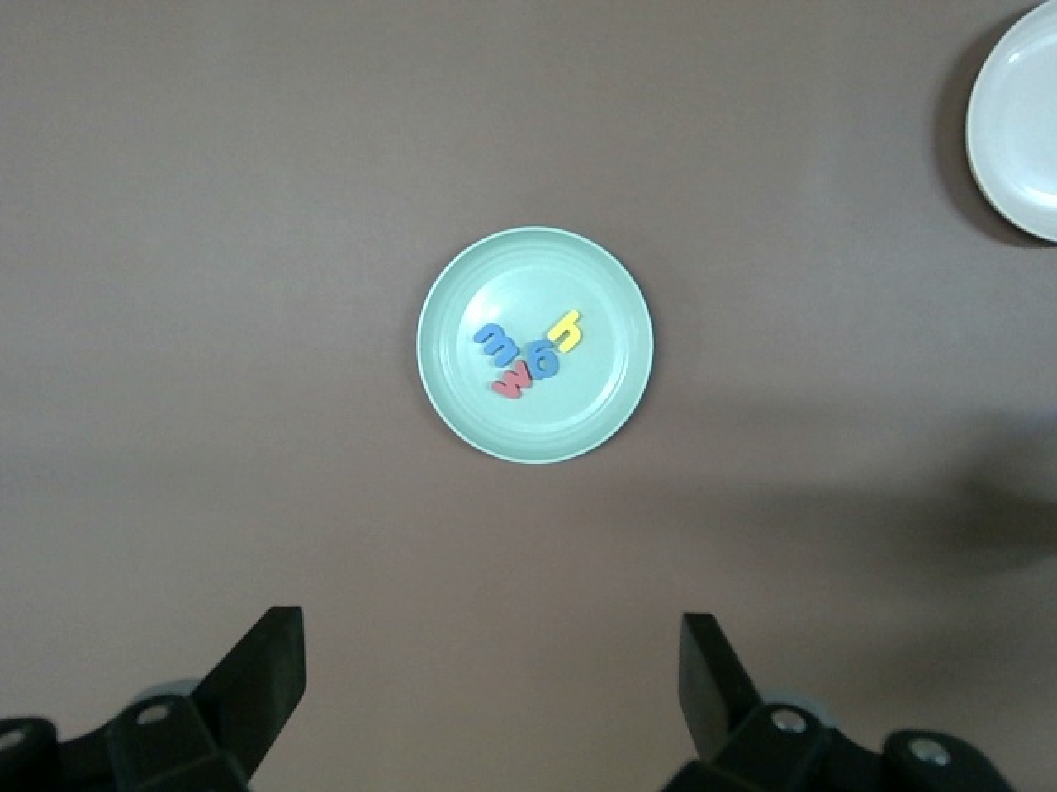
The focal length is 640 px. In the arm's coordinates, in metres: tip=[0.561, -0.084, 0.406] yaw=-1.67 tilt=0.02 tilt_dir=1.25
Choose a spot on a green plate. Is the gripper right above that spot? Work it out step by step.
Green plate: pixel (516, 281)
Where the gripper would land: (529, 434)
Error right in the picture ≈ -0.009 m
Error up in the picture ≈ 0.134 m
Picture right, in the arm's axes = (cos(yaw), sin(yaw)) = (cos(-1.67), sin(-1.67)) = (-0.099, -0.995)
Picture up, in the arm's axes = (-sin(yaw), cos(yaw)) = (0.995, -0.099)
Move = error right · picture right + error up · picture up = -0.009 · (-0.099, -0.995) + 0.134 · (0.995, -0.099) = (0.134, -0.004) m
Target = tip + move = (0.561, -0.084) + (0.134, -0.004) = (0.695, -0.088) m
Length of the move = √(0.134² + (-0.004)²) = 0.134 m
Lined up (within 0.02 m)? 0.134 ≥ 0.02, so no
